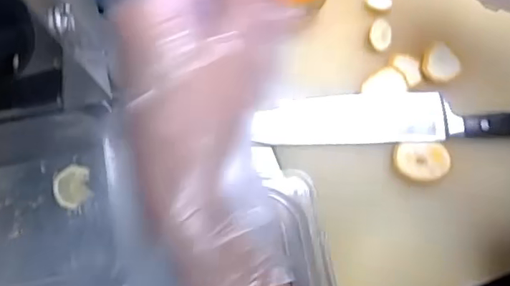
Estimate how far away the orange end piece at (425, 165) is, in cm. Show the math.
Endpoints: (392, 162), (451, 162)
Actual span ≈ 5.9 cm
Span in pixels = 451 − 392 = 59 px
Focal length ≈ 490 px
Distance from the camera = focal length × actual span / span in pixels = 490 × 5.9 / 59 = 49.0 cm
